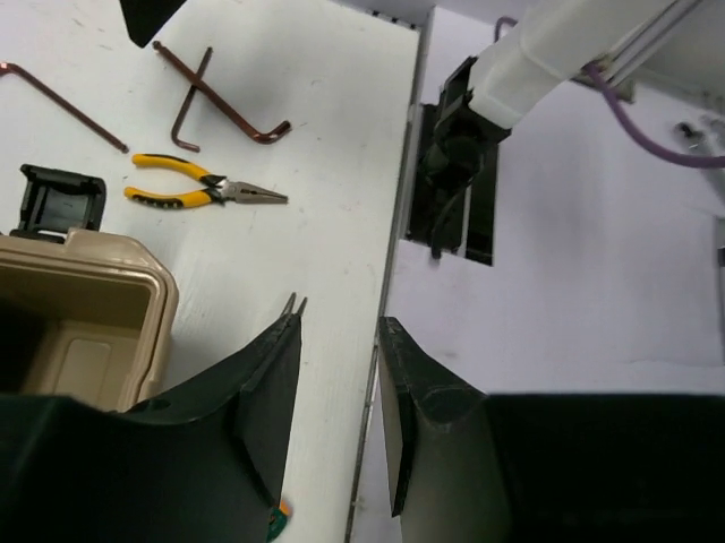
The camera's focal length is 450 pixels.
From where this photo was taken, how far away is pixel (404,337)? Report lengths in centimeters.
~12 centimeters
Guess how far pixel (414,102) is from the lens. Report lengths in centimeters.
~60 centimeters
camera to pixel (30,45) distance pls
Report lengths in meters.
~0.49 meters
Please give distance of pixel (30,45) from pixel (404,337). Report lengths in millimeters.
~588 millimeters
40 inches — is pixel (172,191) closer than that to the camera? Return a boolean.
true
